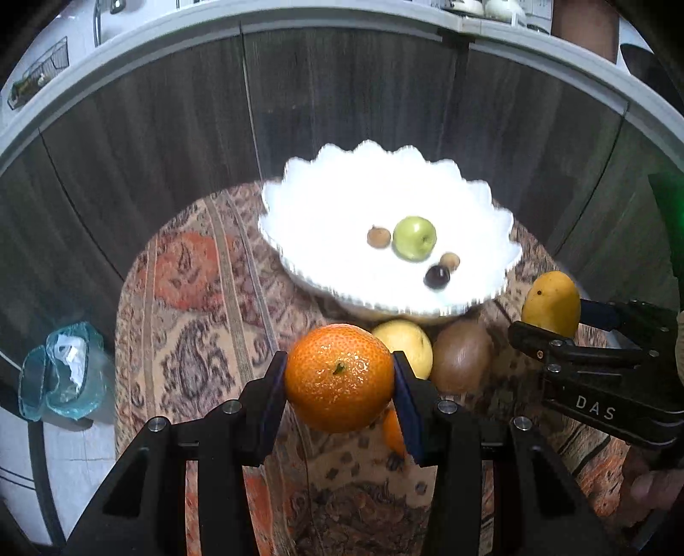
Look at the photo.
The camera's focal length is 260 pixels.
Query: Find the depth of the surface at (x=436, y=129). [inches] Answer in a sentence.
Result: In this image, the depth of the surface at (x=436, y=129) is roughly 20.4 in.
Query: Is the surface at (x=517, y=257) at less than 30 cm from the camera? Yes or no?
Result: Yes.
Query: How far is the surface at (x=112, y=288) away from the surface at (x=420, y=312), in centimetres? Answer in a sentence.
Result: A straight line from the surface at (x=112, y=288) to the surface at (x=420, y=312) would be 68.1 cm long.
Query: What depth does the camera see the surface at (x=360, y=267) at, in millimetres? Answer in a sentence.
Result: The camera is separated from the surface at (x=360, y=267) by 279 mm.
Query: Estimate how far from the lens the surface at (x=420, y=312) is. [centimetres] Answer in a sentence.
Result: Looking through the camera, the surface at (x=420, y=312) is about 18.2 cm away.
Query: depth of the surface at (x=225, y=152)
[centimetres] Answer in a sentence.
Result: The surface at (x=225, y=152) sits 39.6 cm from the camera.
